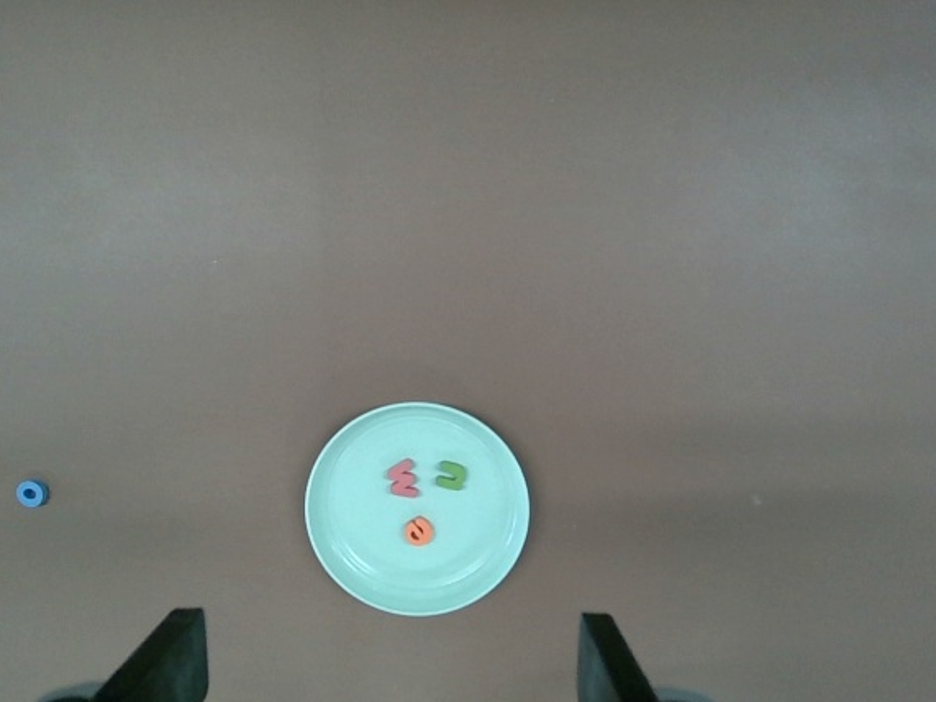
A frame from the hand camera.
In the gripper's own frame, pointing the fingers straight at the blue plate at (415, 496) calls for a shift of 0.8 cm to the left and 7.9 cm down.
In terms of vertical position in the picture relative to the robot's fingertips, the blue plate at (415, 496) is further up.
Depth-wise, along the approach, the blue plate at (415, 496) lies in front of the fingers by 40.9 cm.
